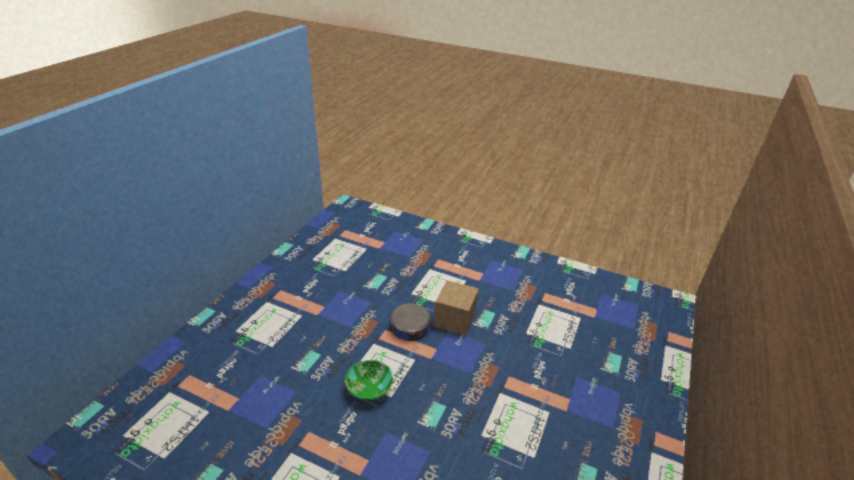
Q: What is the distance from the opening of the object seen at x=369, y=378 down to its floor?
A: 0.026 m
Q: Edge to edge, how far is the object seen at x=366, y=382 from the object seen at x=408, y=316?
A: 0.090 m
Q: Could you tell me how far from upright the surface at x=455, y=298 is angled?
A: 90 deg
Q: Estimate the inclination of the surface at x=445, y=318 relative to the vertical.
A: 0 deg
